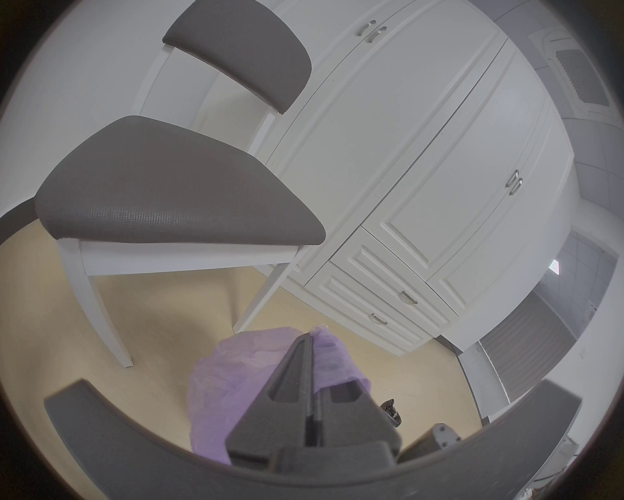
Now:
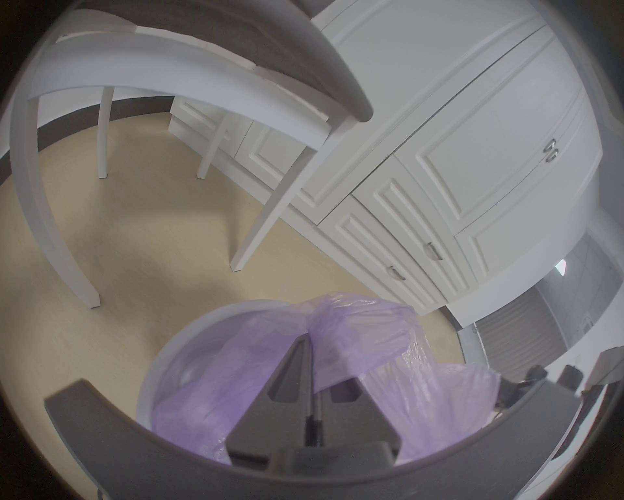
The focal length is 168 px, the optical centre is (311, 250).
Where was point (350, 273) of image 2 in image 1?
[337, 322]
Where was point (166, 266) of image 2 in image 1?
[183, 333]
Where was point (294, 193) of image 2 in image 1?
[278, 284]
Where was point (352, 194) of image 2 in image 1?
[330, 260]
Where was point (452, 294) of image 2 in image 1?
[435, 329]
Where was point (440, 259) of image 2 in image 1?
[415, 303]
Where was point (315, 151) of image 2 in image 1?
[289, 262]
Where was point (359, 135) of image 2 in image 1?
[331, 213]
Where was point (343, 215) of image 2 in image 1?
[324, 277]
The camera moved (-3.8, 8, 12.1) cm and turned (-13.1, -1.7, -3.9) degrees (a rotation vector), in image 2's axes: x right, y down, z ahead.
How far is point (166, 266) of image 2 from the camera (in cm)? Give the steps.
In image 1: (183, 333)
Lens distortion: too large to triangulate
Depth by eye: about 30.0 cm
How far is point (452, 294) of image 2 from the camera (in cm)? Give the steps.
In image 1: (435, 329)
Lens distortion: too large to triangulate
Depth by eye: about 68.4 cm
